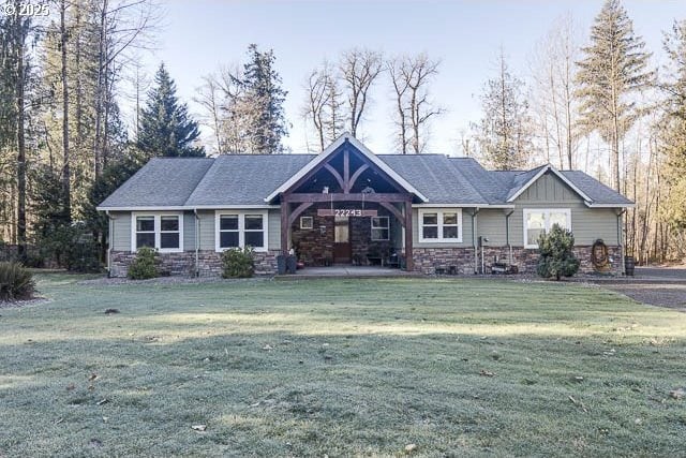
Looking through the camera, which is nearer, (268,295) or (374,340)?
(374,340)

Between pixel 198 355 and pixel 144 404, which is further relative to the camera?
pixel 198 355

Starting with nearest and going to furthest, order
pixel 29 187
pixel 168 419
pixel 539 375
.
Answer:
pixel 168 419
pixel 539 375
pixel 29 187

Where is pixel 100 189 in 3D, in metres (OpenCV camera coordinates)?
(-10.80, -1.76, 20.08)

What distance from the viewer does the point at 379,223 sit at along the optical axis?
19.3m

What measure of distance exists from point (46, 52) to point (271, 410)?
30638 millimetres

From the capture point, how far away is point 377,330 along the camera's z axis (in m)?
6.16

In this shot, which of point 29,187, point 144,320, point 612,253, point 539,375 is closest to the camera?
point 539,375

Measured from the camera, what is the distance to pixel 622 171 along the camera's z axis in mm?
28609

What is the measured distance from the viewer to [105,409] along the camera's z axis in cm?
347

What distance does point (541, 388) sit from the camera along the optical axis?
12.6 feet

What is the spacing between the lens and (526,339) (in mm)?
5715

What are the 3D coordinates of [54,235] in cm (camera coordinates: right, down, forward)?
(-1251, 28, 1955)

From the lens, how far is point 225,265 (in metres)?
15.1

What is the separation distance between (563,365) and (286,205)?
11.4 m

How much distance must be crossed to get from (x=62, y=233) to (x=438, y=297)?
17.0 meters

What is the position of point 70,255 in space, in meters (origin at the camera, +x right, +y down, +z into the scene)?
(-11.62, 1.14, 19.22)

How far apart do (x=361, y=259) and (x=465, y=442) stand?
16.4 meters

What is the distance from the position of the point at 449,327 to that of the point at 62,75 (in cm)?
2384

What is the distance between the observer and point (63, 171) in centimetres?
2197

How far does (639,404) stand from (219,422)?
319 centimetres

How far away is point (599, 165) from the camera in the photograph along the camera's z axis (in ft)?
100
